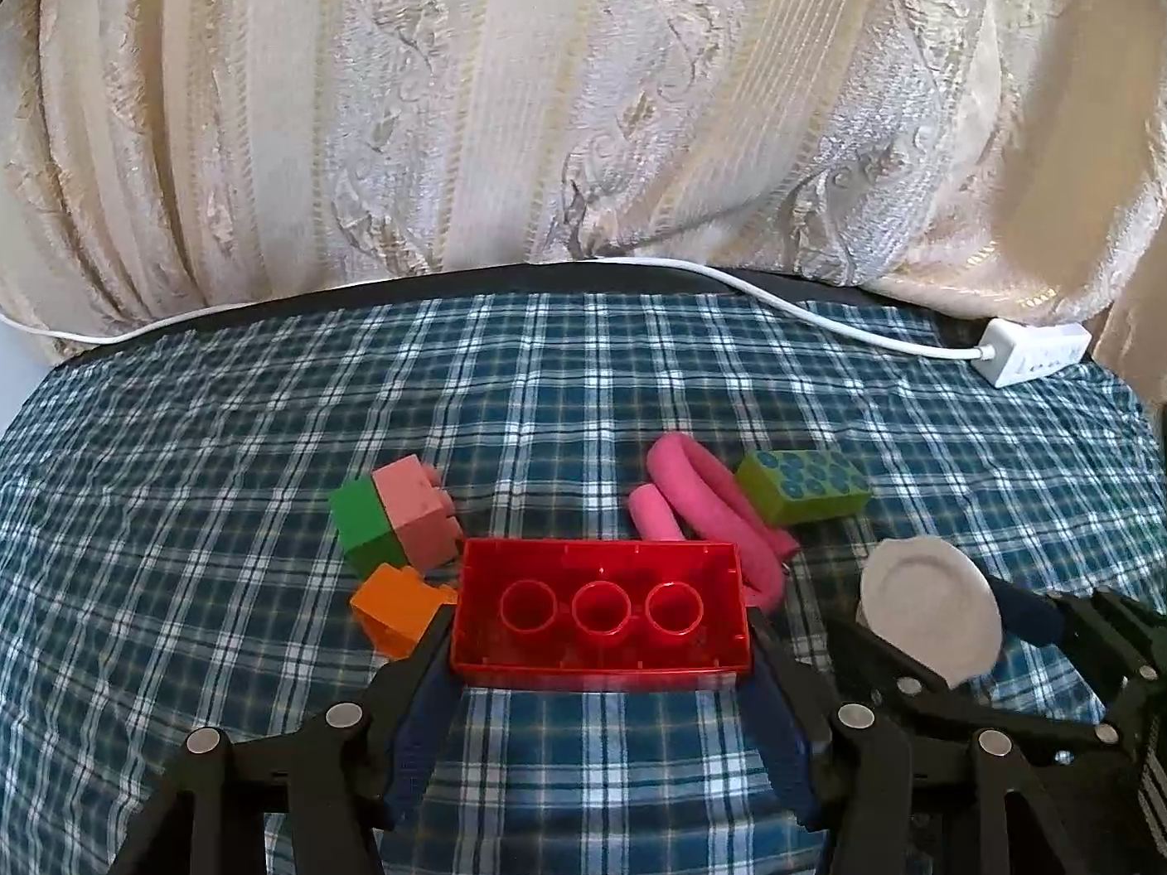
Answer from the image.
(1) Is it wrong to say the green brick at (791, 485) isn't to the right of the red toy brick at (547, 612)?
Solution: yes
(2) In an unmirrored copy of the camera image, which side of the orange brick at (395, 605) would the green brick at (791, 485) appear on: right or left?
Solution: right
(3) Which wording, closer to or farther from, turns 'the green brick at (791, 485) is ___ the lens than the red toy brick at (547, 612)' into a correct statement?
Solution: farther from
